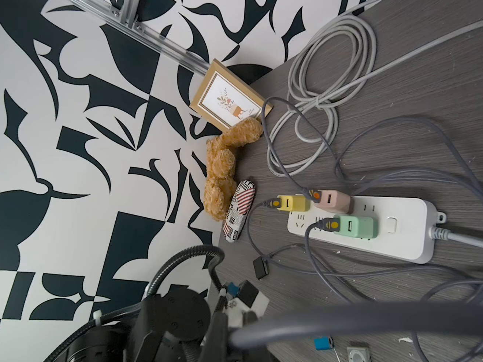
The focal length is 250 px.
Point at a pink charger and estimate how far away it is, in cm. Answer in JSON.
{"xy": [336, 201], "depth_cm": 35.5}
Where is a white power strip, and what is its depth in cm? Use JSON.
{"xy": [404, 216], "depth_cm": 31.6}
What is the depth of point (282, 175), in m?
0.56
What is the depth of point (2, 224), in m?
0.54
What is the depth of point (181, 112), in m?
0.77
